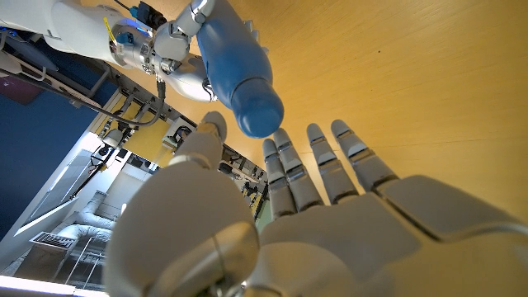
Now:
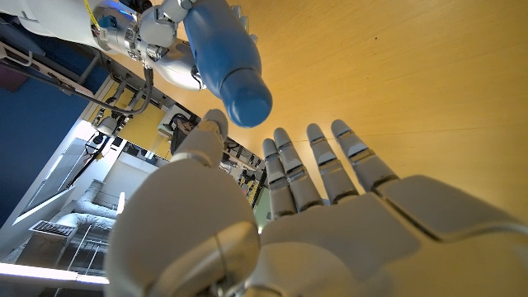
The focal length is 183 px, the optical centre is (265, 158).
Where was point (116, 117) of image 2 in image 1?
[122, 129]
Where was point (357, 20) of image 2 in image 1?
[360, 35]
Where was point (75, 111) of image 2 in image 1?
[83, 123]
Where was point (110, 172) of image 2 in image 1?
[114, 184]
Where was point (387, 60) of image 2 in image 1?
[390, 73]
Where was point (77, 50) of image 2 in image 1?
[89, 66]
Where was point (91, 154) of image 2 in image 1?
[95, 165]
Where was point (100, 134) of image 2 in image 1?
[105, 145]
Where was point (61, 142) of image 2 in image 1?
[67, 153]
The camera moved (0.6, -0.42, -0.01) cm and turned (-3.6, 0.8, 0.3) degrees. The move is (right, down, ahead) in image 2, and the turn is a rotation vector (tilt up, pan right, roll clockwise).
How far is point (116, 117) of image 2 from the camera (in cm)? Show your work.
In image 1: (122, 129)
Lens distortion: small
Without the rotation = (122, 129) rotated by (3.6, -0.8, -0.3) degrees = (116, 117)
Parallax in x = 116 - 116 = 0 px, too small to triangulate
Depth ≈ 377.0 cm
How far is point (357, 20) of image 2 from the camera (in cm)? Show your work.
In image 1: (360, 35)
Lens distortion: small, but non-square pixels can throw off triangulation
Depth ≈ 31.4 cm
